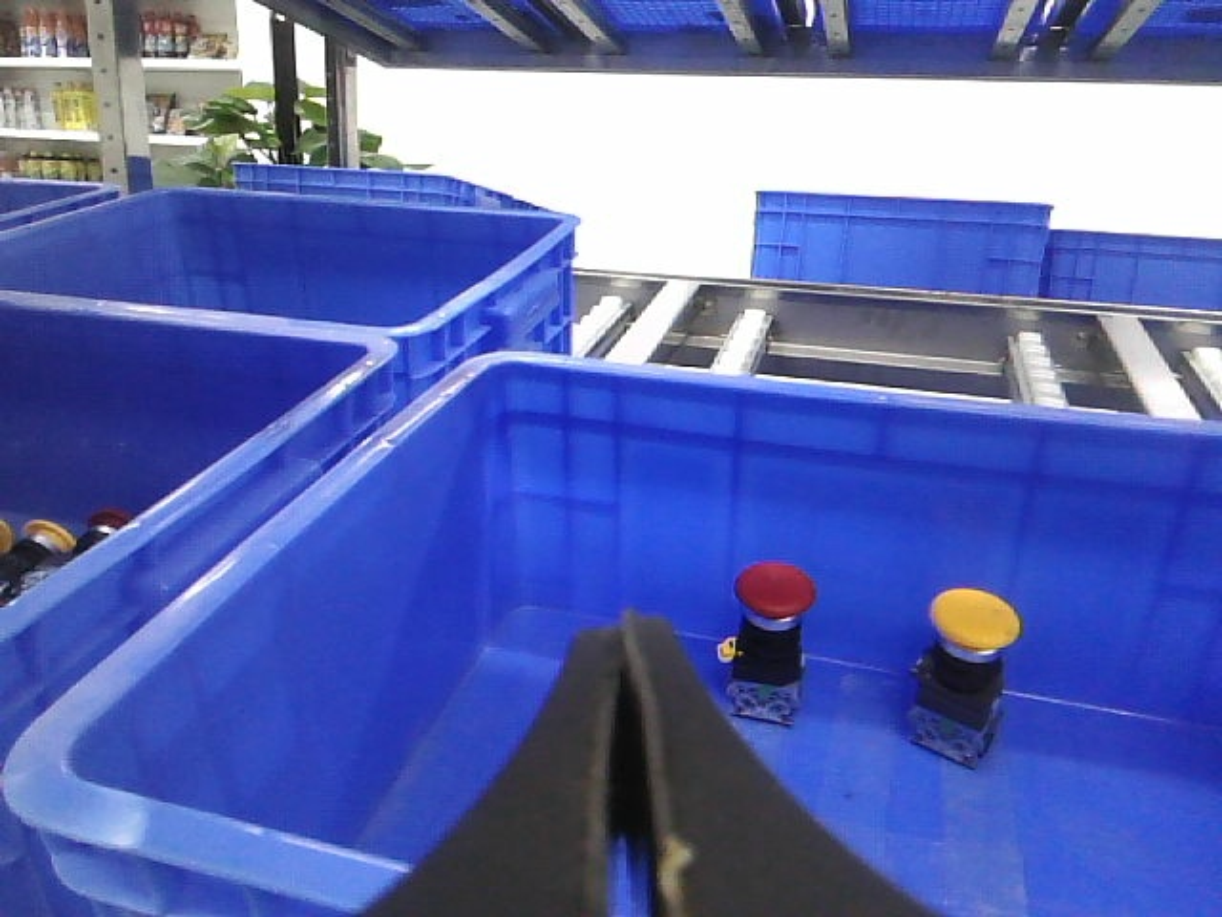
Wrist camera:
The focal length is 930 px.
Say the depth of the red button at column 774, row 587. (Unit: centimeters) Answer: 43.7
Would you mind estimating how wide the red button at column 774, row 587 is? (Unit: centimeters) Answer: 3.7
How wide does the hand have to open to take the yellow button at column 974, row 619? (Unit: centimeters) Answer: 3.7
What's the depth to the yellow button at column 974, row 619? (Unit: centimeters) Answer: 41.3
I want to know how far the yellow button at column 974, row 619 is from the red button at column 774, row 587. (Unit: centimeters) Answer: 8.8
